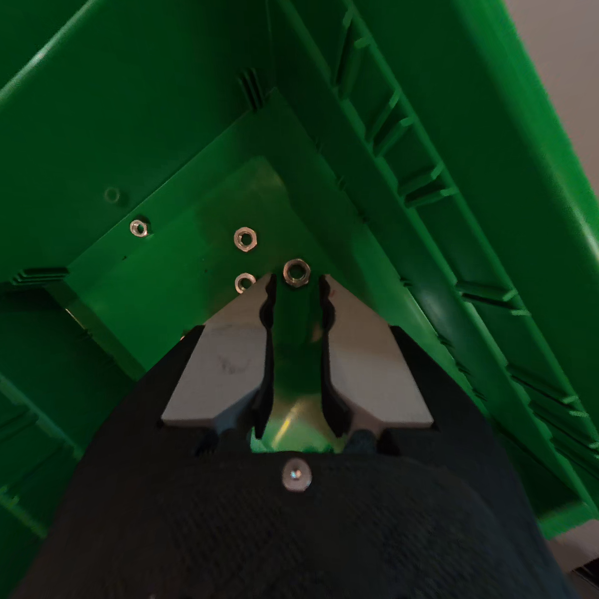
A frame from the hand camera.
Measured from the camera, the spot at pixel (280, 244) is 153 millimeters away.
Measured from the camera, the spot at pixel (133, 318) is 163 millimeters away.
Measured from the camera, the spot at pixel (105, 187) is 121 millimeters away.
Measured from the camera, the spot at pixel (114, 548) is 41 millimeters away.
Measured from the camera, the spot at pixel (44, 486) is 110 millimeters away.
